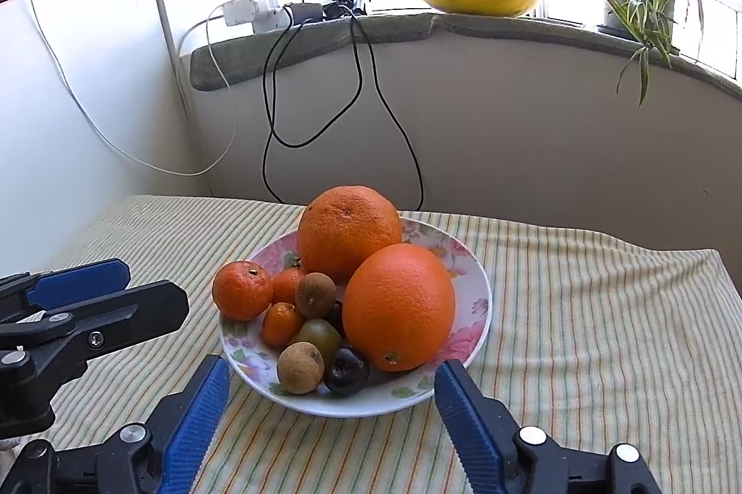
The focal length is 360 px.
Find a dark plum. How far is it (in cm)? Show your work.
Location: (347, 370)
Endpoints: (332, 393), (361, 356)
Size in pixels = sqrt((361 - 332)^2 + (393 - 356)^2) = 47 px
Physical size: about 2.4 cm
Distance from the camera = focal length * physical size / size in pixels = 360 * 2.4 / 47 = 18.4 cm
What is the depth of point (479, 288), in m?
0.21
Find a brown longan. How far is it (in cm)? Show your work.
Location: (301, 367)
Endpoints: (300, 341), (300, 394)
Size in pixels = 394 - 341 = 53 px
Physical size: about 2.8 cm
Distance from the camera = focal length * physical size / size in pixels = 360 * 2.8 / 53 = 19.0 cm
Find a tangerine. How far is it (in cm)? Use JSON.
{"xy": [243, 283], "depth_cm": 21.0}
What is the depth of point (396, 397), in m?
0.17
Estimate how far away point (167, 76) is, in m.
0.54
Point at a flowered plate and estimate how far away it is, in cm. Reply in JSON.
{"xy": [473, 267], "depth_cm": 22.6}
